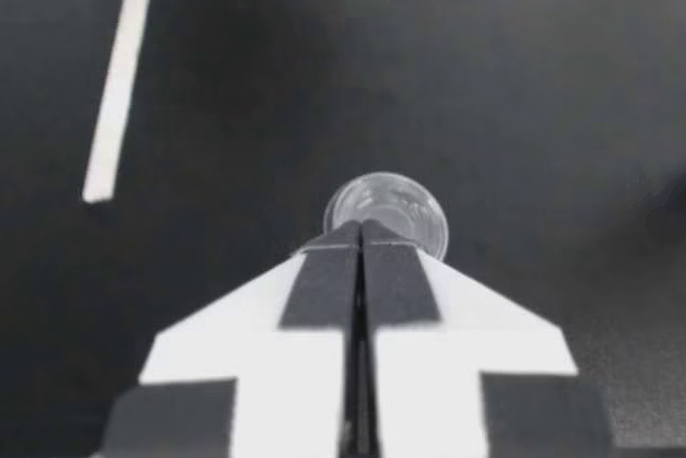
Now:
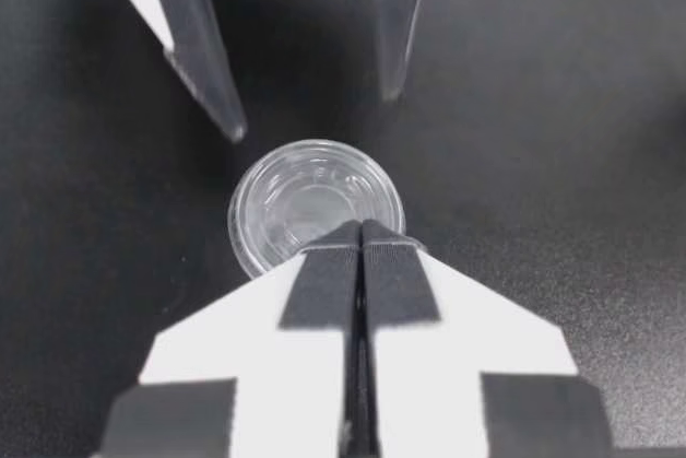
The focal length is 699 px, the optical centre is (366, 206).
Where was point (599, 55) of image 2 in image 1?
[592, 152]
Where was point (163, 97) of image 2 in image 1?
[274, 128]
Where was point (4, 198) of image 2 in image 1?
[153, 180]
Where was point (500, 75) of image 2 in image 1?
[519, 155]
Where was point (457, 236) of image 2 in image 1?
[474, 266]
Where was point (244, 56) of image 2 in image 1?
[335, 108]
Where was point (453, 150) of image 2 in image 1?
[479, 203]
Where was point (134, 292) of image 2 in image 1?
[239, 264]
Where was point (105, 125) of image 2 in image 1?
[230, 140]
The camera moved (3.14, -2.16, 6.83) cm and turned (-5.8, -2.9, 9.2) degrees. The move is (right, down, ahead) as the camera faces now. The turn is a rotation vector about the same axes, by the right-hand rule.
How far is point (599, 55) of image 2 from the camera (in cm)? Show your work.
Match in image 1: (592, 152)
Lens distortion: small
Corrected for the turn = (592, 152) rotated by (5.8, 2.9, -9.2) degrees = (618, 39)
Disparity in x = 618 - 599 = 19 px
Pixels from centre = 618 - 366 = 252 px
Depth = (focal length * move right - pixels from centre * move ahead) / disparity = (699 * 3.14 - 252 * 6.83) / 19 = (2194.86 - 1721.16) / 19 = 473.7 / 19 = 24.9 cm
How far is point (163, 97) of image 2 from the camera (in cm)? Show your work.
Match in image 1: (274, 128)
Lens distortion: small
Corrected for the turn = (274, 128) rotated by (5.8, 2.9, -9.2) degrees = (291, 69)
Disparity in x = 291 - 163 = 128 px
Pixels from centre = 291 - 366 = -75 px
Depth = (focal length * move right - pixels from centre * move ahead) / disparity = (699 * 3.14 - (-75) * 6.83) / 128 = (2194.86 - (-512.25)) / 128 = 2707.11 / 128 = 21.1 cm
